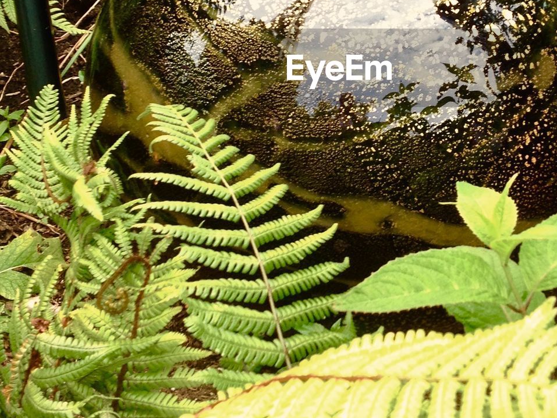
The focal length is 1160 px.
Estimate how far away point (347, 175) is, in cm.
122.5
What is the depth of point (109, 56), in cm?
136.0
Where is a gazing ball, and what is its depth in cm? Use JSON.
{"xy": [382, 2], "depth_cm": 122.4}
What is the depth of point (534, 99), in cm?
126.6
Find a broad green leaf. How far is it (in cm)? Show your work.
Pixel: (429, 281)
Opposite edges: (335, 300), (502, 271)
Apparent size = √((502 − 335)² + (300 − 271)²) = 169 px
True size ≈ 12.6 cm
Distance from the camera = focal length × true size / apparent size = 1160 × 12.6 / 169 = 86.5 cm
